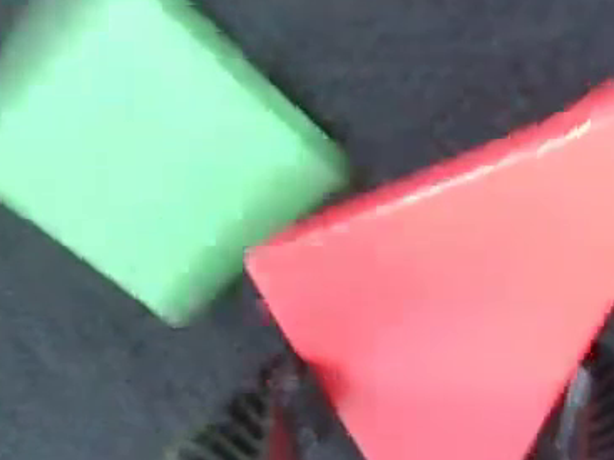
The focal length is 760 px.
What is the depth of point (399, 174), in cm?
10.8
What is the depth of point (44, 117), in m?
0.099
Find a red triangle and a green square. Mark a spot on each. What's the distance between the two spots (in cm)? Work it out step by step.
Red triangle: pixel (479, 291), depth ≈ 10.8 cm
Green square: pixel (131, 191), depth ≈ 10.3 cm
Difference in the image plane ≈ 4.9 cm
Depth difference = 10.8 − 10.3 = 0.5 cm
Total distance = √(difference in the image plane² + depth difference²) = √(4.9² + 0.5²) = 4.9 cm
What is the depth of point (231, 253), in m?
0.109
